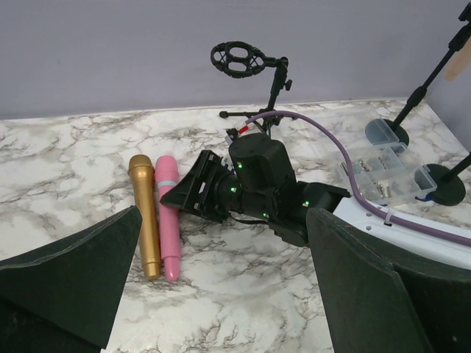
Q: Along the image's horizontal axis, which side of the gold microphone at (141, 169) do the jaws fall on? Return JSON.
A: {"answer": "right"}
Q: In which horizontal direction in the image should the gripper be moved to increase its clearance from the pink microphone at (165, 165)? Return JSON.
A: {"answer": "right"}
